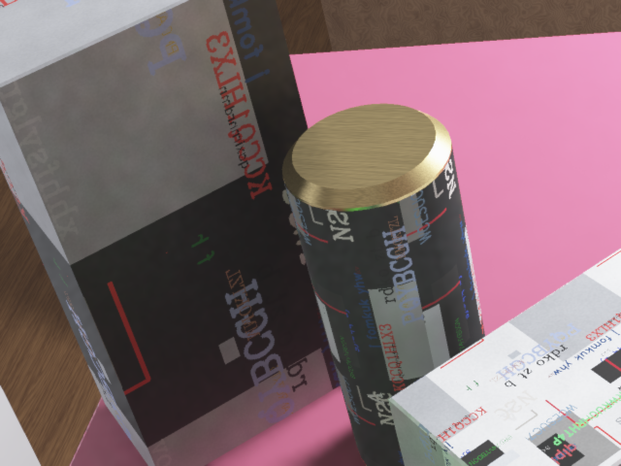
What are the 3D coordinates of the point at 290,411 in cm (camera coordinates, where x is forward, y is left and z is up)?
(49.4, 0.8, -6.9)

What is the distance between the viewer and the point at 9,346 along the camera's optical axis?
2.091 metres

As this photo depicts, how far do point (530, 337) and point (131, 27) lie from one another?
15.3cm

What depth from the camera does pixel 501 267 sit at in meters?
0.538

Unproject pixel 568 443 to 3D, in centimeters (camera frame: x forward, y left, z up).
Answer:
(35.2, -7.1, -5.8)

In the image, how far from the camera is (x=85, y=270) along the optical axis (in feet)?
1.364

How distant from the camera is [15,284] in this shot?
2221 mm

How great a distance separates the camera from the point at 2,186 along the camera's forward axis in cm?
248.3

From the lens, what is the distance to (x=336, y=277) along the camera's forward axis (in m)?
0.395

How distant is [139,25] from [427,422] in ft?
0.481

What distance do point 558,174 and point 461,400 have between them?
230 millimetres

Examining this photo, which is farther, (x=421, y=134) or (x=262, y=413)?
(x=262, y=413)

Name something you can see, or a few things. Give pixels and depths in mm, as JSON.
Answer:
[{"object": "can", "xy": [383, 256], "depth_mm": 383}]

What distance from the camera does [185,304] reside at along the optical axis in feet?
1.455

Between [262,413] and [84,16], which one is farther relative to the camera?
[262,413]

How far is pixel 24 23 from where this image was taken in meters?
0.400

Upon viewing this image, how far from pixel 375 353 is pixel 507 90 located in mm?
269

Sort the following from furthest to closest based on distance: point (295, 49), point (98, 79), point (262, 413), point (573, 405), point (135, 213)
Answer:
point (295, 49) → point (262, 413) → point (135, 213) → point (98, 79) → point (573, 405)
